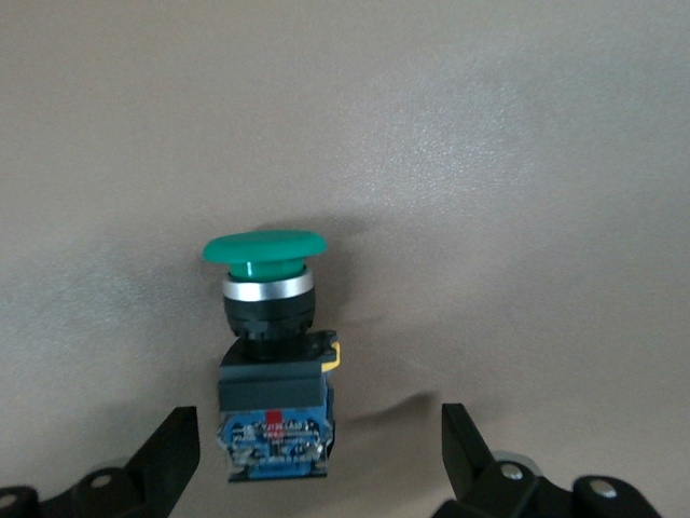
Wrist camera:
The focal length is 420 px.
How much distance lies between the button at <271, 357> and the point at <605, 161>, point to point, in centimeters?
14.1
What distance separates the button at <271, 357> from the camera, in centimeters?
13.3
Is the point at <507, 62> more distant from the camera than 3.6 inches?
Yes
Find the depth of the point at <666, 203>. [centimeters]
15.8
